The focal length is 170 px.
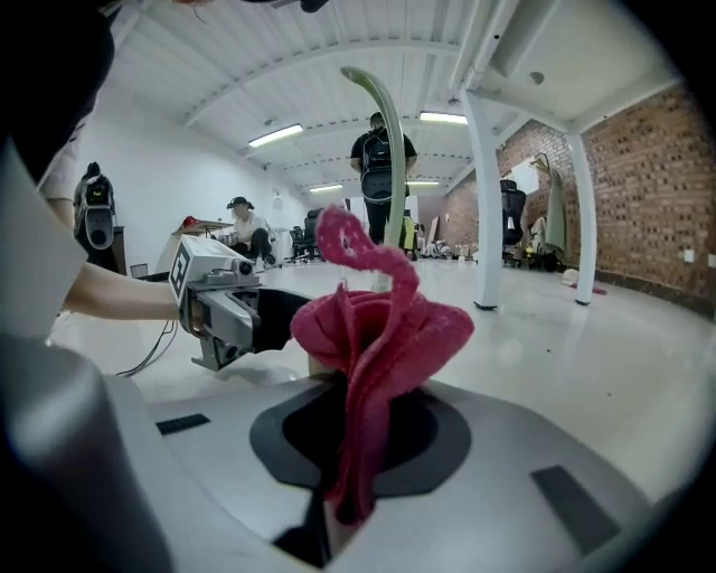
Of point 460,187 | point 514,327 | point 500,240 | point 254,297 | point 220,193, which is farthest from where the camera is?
point 460,187

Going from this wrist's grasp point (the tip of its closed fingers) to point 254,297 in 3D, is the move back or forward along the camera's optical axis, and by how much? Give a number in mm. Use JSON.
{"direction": "forward", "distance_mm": 87}

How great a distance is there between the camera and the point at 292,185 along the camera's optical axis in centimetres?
518.6

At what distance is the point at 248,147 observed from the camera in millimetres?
2902

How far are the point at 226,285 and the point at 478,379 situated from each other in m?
0.323

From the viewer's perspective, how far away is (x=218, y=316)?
4.38 inches

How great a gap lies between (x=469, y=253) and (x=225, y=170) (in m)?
5.775

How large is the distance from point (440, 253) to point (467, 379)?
4696mm

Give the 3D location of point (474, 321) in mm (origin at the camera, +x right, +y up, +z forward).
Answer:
(266, -83, 350)

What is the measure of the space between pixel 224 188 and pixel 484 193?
4.460 metres

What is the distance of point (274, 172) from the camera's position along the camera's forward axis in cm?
422.1

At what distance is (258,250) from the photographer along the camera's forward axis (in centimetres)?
182.0

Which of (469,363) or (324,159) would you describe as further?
(324,159)

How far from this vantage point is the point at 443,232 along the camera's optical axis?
617.0cm

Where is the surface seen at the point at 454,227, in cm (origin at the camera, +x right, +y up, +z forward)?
(315.1, 199.3, 513.2)

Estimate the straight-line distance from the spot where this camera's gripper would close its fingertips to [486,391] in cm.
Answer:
17.8

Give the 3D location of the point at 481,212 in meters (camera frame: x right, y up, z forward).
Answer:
(0.335, 0.208, 0.391)

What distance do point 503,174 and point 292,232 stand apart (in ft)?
19.163

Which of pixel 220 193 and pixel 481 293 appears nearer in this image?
pixel 481 293

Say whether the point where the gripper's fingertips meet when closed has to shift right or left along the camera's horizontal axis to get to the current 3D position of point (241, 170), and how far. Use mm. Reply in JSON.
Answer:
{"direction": "left", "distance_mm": 2902}

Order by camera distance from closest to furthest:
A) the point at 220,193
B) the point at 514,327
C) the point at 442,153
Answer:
the point at 514,327, the point at 220,193, the point at 442,153

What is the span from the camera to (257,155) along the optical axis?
10.889ft

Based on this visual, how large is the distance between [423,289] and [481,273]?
0.299m

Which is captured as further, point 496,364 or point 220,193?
point 220,193

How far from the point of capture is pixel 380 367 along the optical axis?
68mm

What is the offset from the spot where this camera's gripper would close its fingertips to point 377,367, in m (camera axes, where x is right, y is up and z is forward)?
(0.014, 0.018, -0.038)

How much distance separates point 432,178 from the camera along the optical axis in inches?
198.31
